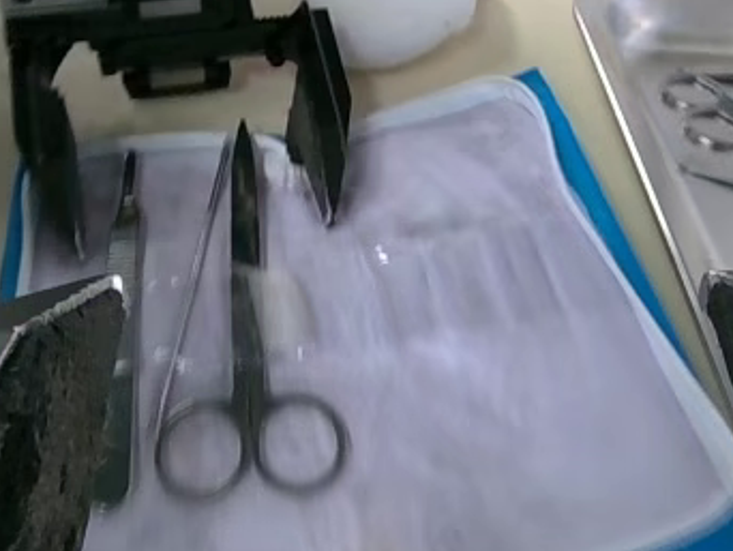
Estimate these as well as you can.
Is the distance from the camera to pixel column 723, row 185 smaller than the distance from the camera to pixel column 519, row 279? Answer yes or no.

no

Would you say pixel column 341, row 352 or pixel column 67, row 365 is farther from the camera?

Pixel column 341, row 352, I'd say.

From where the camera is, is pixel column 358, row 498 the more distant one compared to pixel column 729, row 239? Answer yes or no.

no

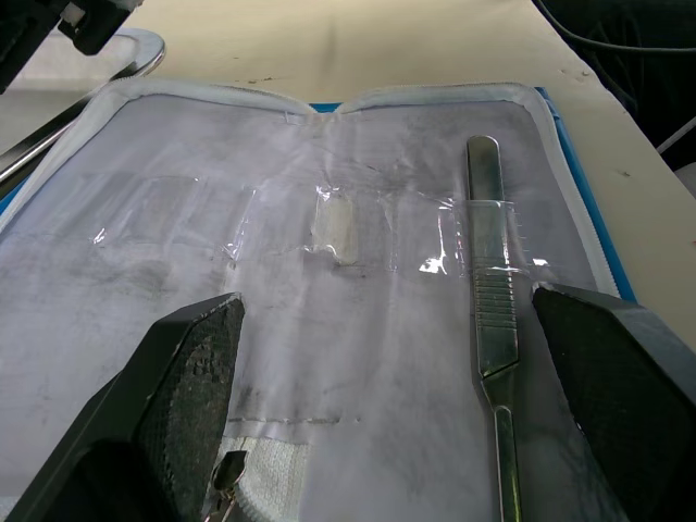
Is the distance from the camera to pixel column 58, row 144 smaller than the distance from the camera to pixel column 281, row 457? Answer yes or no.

no

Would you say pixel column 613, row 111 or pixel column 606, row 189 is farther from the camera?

Pixel column 613, row 111, I'd say.

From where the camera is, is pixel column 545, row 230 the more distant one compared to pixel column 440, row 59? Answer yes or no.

no

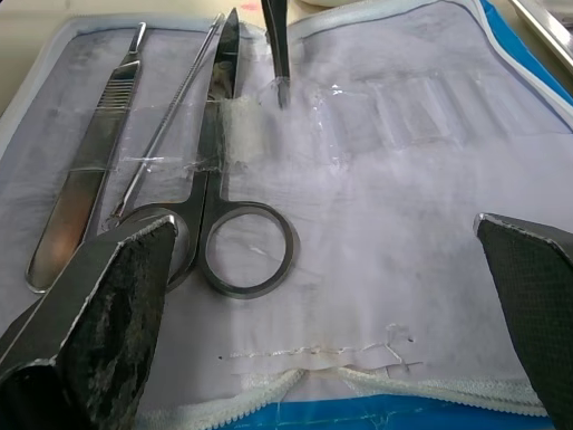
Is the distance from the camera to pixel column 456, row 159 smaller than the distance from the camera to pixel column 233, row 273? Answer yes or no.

no

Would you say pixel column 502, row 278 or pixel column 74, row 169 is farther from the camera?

Pixel column 74, row 169, I'd say.

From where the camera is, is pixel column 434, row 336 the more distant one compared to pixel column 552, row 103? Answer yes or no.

no

